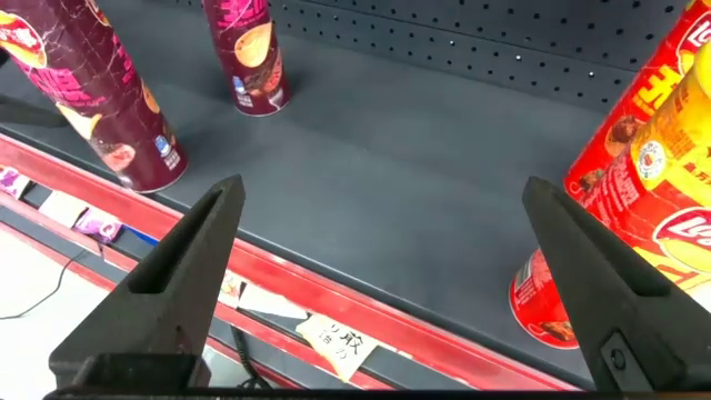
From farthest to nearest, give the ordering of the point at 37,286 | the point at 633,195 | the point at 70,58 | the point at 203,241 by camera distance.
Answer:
1. the point at 37,286
2. the point at 70,58
3. the point at 633,195
4. the point at 203,241

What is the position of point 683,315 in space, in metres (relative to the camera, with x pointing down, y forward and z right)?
(0.022, 0.071, 0.064)

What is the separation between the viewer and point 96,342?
6.6 cm

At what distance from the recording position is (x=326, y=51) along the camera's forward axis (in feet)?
1.505

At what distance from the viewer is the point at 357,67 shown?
1.444 ft

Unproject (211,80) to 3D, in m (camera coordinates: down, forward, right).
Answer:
(-0.145, 0.435, -0.171)

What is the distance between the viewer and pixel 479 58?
40.6cm

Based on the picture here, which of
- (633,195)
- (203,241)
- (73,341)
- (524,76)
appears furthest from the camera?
(524,76)

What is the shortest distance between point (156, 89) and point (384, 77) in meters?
0.272

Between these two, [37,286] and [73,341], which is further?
[37,286]

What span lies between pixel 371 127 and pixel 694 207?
281mm

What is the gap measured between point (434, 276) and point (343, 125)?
0.185 m

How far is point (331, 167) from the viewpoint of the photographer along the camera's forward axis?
0.347 m

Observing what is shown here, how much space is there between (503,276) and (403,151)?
5.80 inches

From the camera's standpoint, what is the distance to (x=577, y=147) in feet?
1.180

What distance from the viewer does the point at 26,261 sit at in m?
1.279

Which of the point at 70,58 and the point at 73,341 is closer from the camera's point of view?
the point at 73,341

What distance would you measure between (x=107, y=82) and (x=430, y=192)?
25.8 cm

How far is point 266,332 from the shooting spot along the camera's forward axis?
68.0cm

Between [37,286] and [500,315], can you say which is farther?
[37,286]

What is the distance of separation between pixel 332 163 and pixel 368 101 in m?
0.098

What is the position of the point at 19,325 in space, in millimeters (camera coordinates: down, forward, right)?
(406, 1197, -1102)

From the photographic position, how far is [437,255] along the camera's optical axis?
29.1 centimetres
